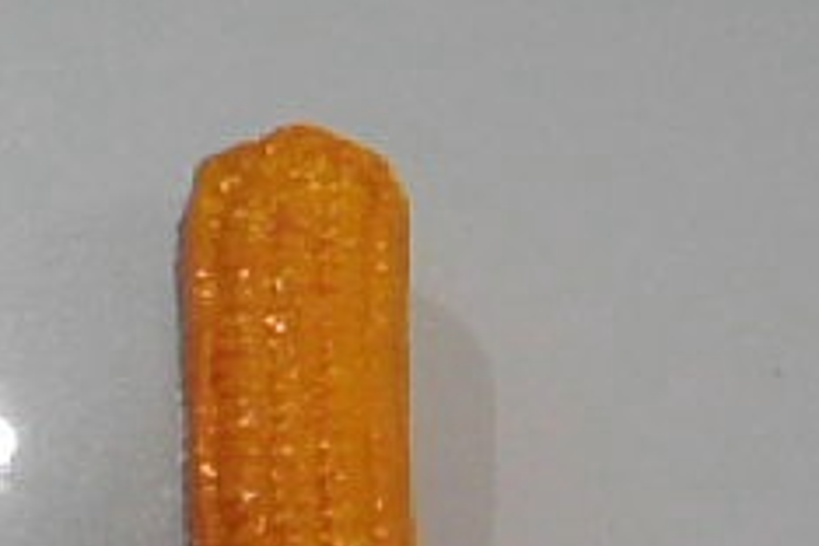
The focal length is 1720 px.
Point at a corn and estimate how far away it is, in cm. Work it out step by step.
Position in the image: (295, 229)
Edges: (187, 481), (408, 477)
Size in the image = sqrt((408 - 187)^2 + (481 - 477)^2) = 221 px
Real size: about 4.0 cm
Depth = focal length * real size / size in the image = 1720 * 4.0 / 221 = 31.1 cm
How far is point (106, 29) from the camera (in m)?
0.411
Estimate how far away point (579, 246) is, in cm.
36.3
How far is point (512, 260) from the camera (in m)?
0.364
